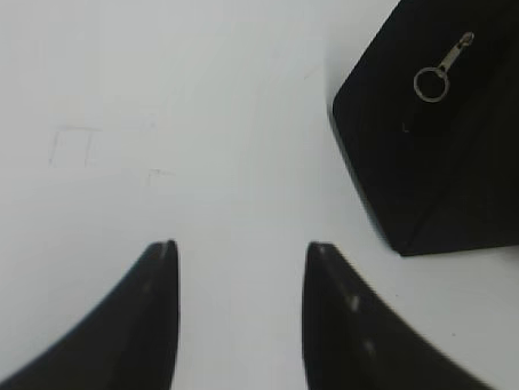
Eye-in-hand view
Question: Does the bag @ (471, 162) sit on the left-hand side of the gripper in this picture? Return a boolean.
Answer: false

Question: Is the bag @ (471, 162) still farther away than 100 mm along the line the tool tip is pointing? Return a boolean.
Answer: true

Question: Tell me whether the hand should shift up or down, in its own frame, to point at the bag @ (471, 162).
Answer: down

